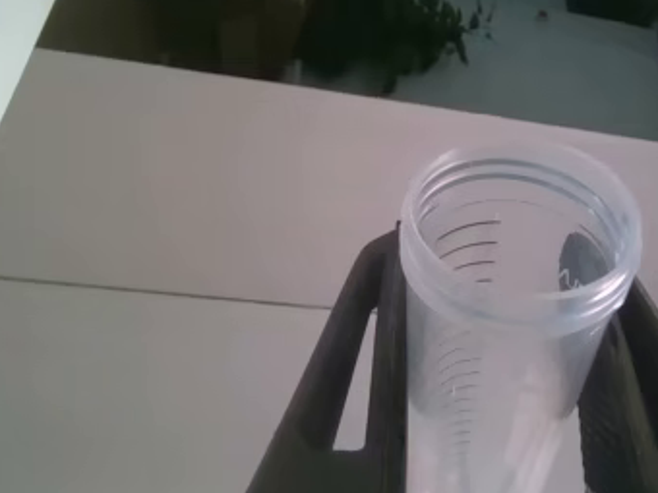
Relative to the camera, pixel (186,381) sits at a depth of 41.8 inches.
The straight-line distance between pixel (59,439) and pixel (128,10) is 95.5 inches.
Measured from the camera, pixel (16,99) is 46.6 inches away.
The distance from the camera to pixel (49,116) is 46.6 inches.
